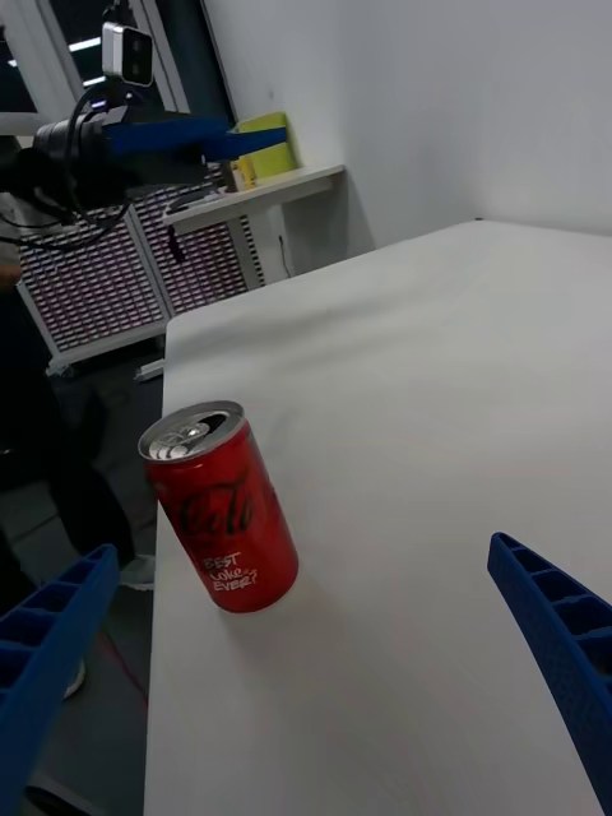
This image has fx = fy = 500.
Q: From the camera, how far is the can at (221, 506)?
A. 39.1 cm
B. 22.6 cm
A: B
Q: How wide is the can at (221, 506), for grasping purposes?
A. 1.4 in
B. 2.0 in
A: B
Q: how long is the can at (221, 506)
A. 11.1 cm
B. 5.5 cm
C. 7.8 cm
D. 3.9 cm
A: A
